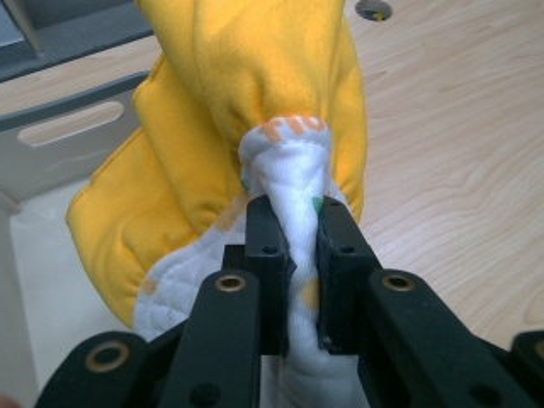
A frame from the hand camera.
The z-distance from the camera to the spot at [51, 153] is 300mm.
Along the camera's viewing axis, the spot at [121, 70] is 414mm out.
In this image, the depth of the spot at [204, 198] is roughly 135mm.
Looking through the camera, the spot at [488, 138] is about 389mm away.
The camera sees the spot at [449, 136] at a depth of 388mm.
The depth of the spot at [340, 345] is 81mm.
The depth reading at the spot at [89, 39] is 1285mm.
